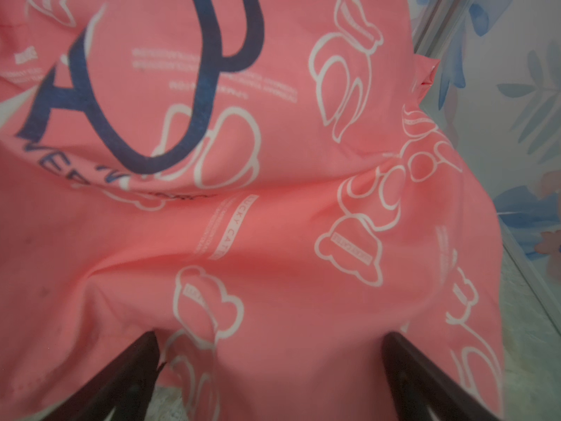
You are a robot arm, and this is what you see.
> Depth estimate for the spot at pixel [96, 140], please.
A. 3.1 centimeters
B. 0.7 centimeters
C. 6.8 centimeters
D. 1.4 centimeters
C
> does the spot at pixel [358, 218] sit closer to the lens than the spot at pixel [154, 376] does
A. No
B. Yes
A
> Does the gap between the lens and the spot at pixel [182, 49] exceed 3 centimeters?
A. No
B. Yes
B
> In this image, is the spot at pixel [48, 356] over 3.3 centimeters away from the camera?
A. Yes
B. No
A
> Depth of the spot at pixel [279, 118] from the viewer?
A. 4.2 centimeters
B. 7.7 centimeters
B
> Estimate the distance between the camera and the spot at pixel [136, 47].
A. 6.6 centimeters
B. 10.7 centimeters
A
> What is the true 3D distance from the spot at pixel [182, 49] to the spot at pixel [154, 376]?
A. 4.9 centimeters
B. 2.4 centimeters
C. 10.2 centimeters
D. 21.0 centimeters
C
